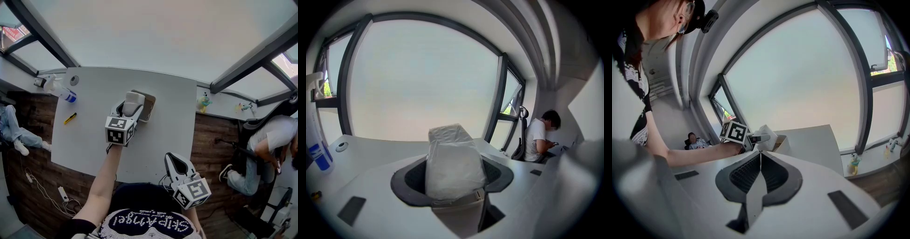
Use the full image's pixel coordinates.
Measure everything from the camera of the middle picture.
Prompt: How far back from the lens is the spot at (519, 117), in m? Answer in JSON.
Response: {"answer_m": 1.124}

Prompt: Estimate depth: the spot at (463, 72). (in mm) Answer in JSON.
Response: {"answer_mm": 598}

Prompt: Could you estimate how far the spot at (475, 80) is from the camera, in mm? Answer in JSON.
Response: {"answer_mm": 675}

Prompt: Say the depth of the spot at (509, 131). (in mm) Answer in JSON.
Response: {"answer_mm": 1281}

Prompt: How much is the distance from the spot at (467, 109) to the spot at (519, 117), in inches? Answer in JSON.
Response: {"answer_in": 49.3}

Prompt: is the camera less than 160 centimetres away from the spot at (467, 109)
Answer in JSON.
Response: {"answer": true}

